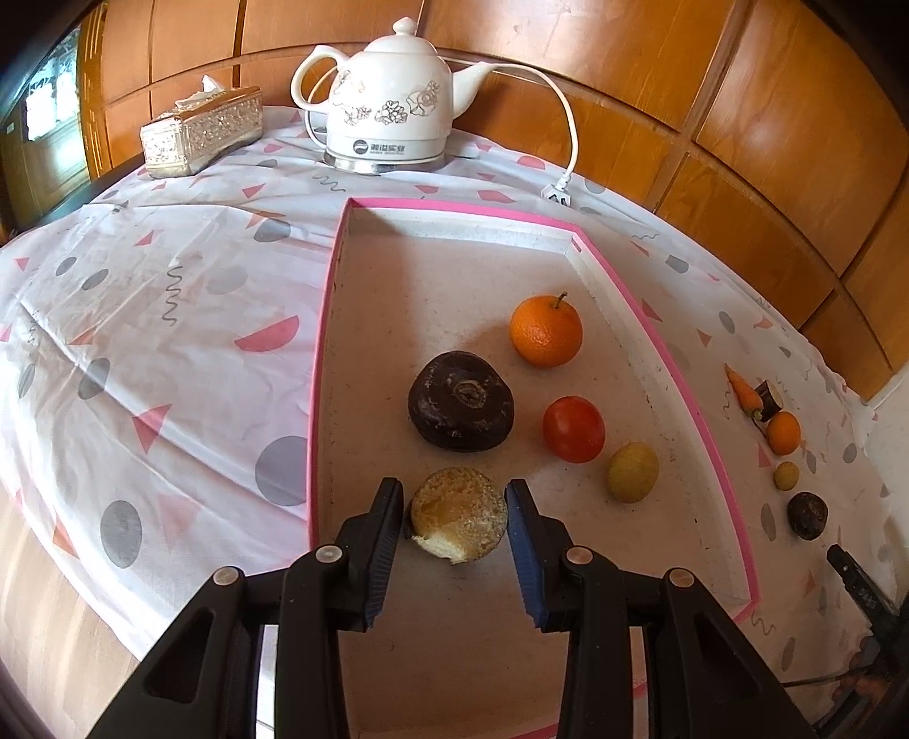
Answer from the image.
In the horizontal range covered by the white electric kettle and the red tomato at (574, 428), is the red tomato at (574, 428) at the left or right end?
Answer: right
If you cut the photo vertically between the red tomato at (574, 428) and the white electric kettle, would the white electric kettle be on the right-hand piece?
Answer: no
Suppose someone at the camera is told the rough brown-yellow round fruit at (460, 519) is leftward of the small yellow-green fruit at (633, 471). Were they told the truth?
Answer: yes
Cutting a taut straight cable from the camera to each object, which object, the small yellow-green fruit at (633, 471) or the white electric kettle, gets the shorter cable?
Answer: the small yellow-green fruit
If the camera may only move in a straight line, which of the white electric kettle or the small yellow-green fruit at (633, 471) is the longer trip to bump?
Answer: the white electric kettle
